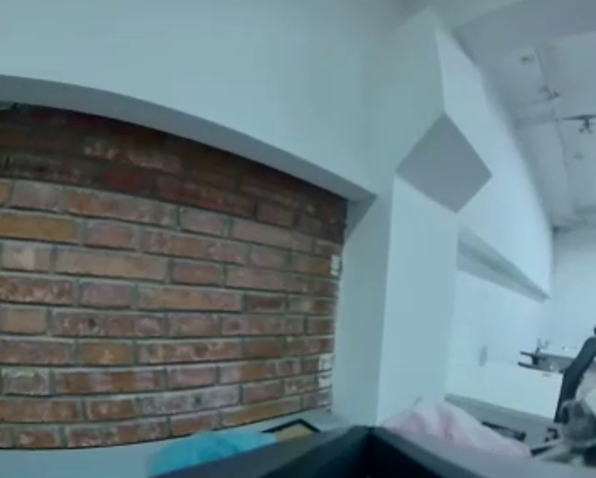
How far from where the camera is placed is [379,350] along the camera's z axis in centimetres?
60.5

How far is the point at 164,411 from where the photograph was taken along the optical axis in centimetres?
48.5

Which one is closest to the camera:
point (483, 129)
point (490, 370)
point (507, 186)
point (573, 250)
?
point (483, 129)

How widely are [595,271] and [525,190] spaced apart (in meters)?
2.743

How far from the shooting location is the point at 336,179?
695 mm

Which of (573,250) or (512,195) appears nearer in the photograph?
(512,195)

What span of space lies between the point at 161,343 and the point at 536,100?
3.121m

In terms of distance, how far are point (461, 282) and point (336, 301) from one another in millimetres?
939

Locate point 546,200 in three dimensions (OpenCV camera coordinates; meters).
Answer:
(3.905, -0.891, 2.988)

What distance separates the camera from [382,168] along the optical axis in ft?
2.432

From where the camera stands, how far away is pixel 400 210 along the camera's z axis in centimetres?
70.0

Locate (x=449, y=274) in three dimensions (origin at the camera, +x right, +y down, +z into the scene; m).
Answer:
(0.551, 0.112, 0.815)

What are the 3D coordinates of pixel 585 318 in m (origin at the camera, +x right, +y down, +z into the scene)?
(4.644, 1.036, 2.366)

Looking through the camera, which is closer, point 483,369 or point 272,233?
point 272,233

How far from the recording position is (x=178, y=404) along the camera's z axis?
0.504 metres

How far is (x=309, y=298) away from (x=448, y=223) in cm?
58.3

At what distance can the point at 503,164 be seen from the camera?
1592mm

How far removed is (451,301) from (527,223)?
6.641 ft

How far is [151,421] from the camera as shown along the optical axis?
0.465m

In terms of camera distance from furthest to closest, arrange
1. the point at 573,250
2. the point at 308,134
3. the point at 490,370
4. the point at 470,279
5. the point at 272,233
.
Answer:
the point at 573,250 > the point at 470,279 > the point at 490,370 > the point at 272,233 > the point at 308,134

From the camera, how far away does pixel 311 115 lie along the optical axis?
0.644 meters

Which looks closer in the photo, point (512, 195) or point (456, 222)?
point (456, 222)

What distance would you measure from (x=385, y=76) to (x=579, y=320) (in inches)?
193.34
